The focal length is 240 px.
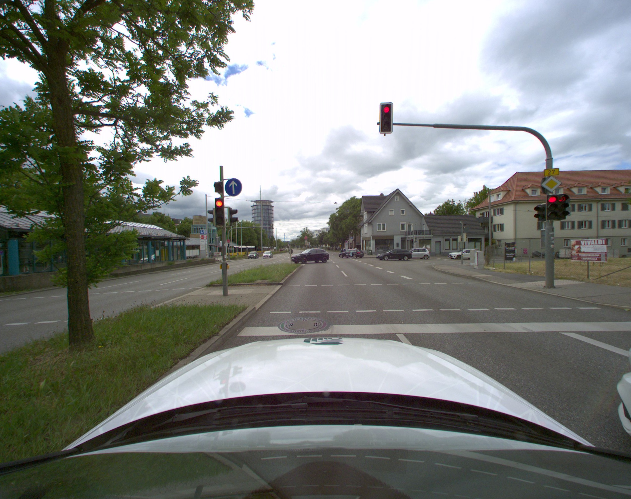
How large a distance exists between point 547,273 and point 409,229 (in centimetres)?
3420

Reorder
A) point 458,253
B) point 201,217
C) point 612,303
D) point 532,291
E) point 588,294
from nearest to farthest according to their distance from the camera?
point 612,303 < point 588,294 < point 532,291 < point 458,253 < point 201,217

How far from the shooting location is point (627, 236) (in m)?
39.6

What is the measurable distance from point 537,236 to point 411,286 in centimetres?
4466

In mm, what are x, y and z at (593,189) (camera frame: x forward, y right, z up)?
(40538, 46923, 9852)

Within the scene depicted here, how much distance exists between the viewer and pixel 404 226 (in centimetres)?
4378

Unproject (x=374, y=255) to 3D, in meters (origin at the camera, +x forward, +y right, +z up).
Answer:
(41.05, 9.54, -1.30)

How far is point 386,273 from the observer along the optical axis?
14.5 m

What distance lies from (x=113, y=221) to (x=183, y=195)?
39.7 inches

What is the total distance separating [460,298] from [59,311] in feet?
38.4

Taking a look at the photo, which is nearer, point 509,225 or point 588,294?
point 588,294

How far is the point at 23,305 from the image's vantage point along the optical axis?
7.96 metres

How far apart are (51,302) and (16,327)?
3990 millimetres

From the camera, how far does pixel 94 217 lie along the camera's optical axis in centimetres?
333

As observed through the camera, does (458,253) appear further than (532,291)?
Yes

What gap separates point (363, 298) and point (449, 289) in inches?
143

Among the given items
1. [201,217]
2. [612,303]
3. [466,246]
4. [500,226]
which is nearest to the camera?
[612,303]

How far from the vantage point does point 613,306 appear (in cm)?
593

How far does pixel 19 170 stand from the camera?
2663mm

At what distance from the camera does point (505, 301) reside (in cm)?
662

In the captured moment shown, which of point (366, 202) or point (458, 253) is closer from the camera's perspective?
point (458, 253)

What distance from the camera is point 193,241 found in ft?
186

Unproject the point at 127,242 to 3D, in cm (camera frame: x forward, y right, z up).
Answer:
(359, -293, 9)
